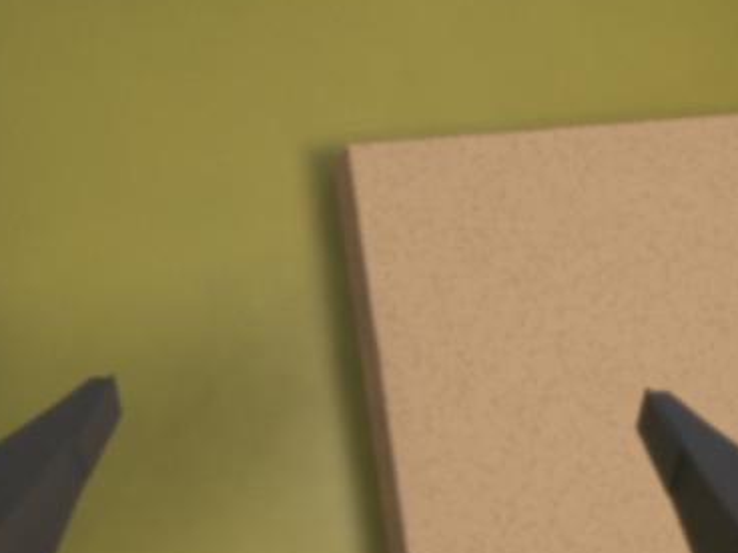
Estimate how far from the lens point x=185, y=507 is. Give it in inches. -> 7.8 inches
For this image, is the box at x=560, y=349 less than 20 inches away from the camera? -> Yes
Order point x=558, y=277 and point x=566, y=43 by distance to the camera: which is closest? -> Point x=558, y=277
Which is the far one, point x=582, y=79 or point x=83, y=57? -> Point x=582, y=79
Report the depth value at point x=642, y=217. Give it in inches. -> 8.4 inches
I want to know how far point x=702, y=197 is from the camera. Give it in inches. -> 8.6 inches
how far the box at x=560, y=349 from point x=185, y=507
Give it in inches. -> 4.6 inches
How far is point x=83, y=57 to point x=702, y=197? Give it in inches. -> 7.6 inches
